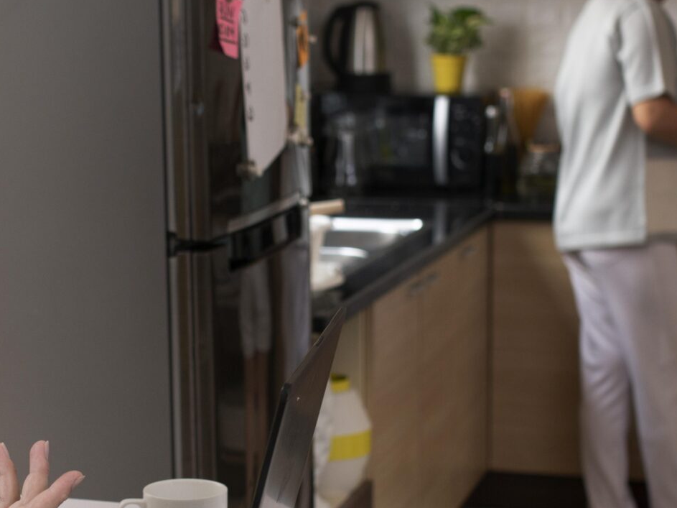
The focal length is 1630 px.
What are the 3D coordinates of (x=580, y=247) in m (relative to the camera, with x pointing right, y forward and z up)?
(0.58, 3.98, 0.02)

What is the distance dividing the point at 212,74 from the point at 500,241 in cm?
204

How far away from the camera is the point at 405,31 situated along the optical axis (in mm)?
4892

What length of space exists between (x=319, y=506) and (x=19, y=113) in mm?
1000

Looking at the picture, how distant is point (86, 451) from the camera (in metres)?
2.43

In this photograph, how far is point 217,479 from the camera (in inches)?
99.5

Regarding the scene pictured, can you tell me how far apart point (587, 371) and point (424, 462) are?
22.7 inches

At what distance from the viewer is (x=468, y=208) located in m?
4.25

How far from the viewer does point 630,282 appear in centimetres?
394

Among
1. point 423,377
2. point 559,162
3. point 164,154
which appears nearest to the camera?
point 164,154

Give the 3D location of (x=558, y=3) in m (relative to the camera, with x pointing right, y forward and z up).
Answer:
(0.63, 4.79, 0.72)

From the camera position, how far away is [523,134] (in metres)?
4.77

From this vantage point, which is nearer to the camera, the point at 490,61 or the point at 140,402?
the point at 140,402

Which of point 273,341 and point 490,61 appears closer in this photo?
point 273,341

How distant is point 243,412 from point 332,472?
0.44 meters

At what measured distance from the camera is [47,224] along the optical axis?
238 cm

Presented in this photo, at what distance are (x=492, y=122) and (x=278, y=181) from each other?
70.6 inches

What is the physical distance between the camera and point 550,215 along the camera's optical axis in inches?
167

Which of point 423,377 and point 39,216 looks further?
point 423,377

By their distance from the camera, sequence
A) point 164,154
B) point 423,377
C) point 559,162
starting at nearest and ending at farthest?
point 164,154
point 423,377
point 559,162

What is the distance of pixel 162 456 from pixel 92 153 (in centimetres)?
47

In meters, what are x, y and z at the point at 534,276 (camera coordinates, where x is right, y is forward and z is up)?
(0.51, 4.32, -0.06)

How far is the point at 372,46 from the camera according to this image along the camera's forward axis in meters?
4.74
